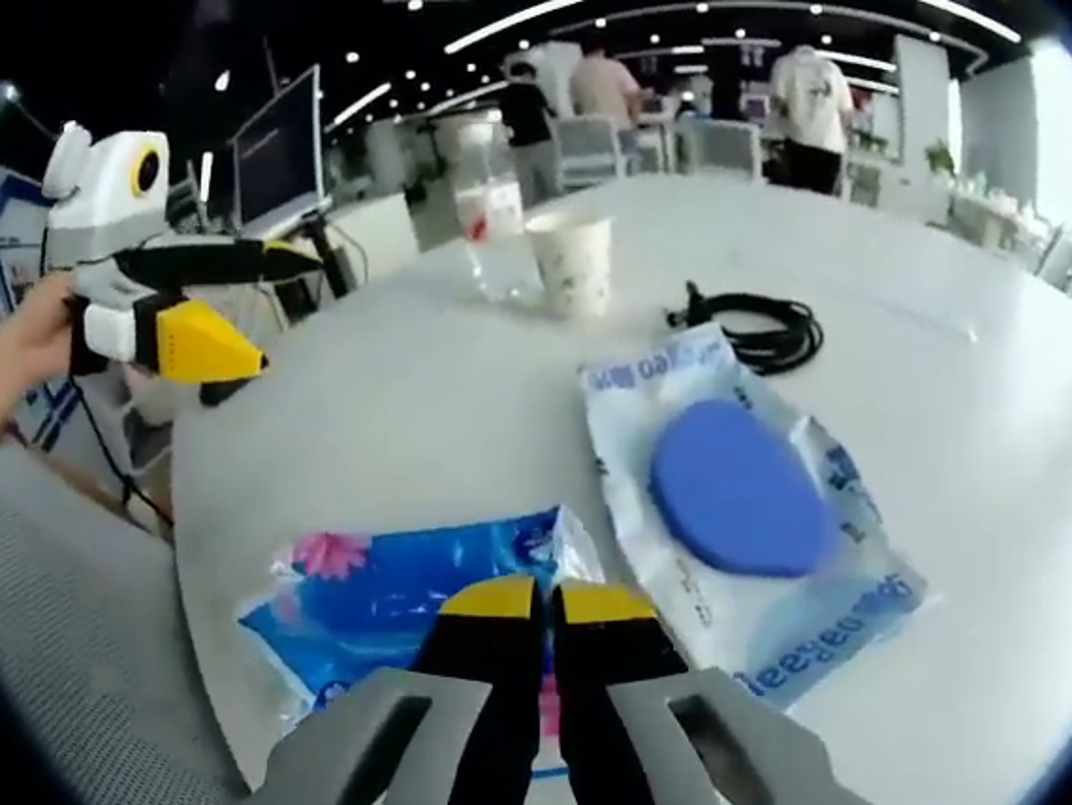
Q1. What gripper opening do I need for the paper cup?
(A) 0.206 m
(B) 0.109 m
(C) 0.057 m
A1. C

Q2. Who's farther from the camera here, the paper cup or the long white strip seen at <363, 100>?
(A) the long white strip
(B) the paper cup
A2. A

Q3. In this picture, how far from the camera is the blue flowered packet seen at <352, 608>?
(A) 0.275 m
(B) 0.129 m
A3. B

